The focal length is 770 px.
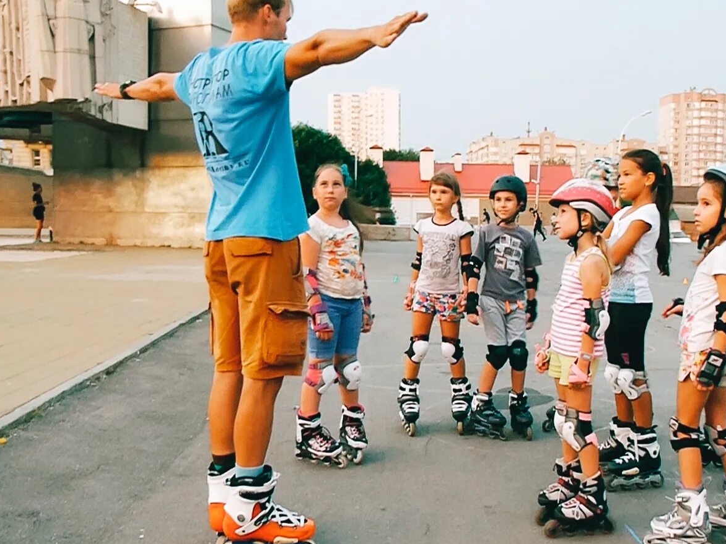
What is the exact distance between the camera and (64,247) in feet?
70.4

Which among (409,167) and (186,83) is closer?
(186,83)

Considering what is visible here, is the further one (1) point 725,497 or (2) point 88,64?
(2) point 88,64

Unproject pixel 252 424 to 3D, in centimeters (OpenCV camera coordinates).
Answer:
(-46, 64, 320)

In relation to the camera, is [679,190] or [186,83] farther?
[679,190]

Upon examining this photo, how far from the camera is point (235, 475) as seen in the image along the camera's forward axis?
326cm

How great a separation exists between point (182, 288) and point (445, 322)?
7875 mm

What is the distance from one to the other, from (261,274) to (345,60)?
3.08 feet

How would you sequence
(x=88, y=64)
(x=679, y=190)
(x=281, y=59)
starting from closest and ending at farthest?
(x=281, y=59)
(x=88, y=64)
(x=679, y=190)

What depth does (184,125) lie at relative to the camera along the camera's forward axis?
845 inches

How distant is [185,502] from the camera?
3805mm

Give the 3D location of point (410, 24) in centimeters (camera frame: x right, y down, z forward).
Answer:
(16, -85, 263)

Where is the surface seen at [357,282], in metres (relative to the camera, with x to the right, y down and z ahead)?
(-0.03, 0.06, 4.68)

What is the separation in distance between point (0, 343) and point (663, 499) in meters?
5.98

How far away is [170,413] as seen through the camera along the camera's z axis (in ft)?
17.8

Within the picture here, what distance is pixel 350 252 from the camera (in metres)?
4.70

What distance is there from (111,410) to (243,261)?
271 centimetres

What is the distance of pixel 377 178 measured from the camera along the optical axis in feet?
177

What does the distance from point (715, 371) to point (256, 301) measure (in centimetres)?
196

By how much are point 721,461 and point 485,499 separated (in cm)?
117

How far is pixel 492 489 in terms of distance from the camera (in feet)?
13.2

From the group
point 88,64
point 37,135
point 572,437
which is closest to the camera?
point 572,437

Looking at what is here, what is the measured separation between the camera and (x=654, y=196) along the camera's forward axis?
4310 millimetres
